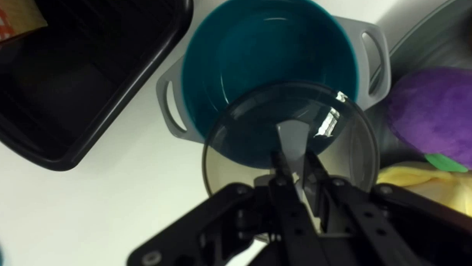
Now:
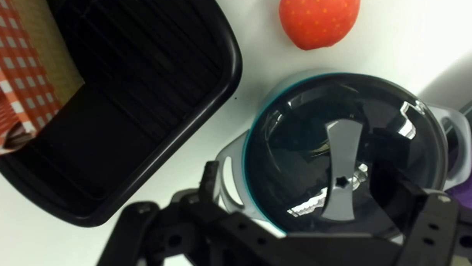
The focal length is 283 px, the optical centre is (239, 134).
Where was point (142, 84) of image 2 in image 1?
[105, 29]
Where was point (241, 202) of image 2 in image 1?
[184, 127]
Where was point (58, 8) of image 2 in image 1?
out of view
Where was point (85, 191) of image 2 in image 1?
[59, 138]
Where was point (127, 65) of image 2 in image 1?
[90, 10]
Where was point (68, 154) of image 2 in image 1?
[41, 101]
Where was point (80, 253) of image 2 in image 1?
[58, 200]
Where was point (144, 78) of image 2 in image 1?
[106, 23]
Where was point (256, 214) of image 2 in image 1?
[198, 137]
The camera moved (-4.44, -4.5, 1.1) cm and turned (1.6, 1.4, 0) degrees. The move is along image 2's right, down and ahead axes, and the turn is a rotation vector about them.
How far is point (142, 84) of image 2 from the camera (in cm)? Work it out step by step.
Same point in image 1: (105, 29)
Lens distortion: small
Corrected for the turn = (105, 29) rotated by (-1.6, -1.4, 0) degrees = (98, 37)
Shift in y = 37 − 84 = -47 px
Pixels from centre = 37 − 134 = -97 px
Depth = (focal length × move down − pixels from centre × move ahead) / shift = (283 × (-4.5) − (-97) × 1.1) / (-47) = (-1273.5 − (-106.7)) / (-47) = -1166.8 / (-47) = 24.8 cm
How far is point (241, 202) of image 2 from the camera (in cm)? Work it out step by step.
Same point in image 1: (184, 127)
Lens distortion: small
Corrected for the turn = (184, 127) rotated by (-1.6, -1.4, 0) degrees = (177, 135)
Shift in y = 135 − 202 = -67 px
Pixels from centre = 135 − 134 = 1 px
Depth = (focal length × move down − pixels from centre × move ahead) / shift = (283 × (-4.5) − 1 × 1.1) / (-67) = (-1273.5 − 1.1) / (-67) = -1274.6 / (-67) = 19.0 cm
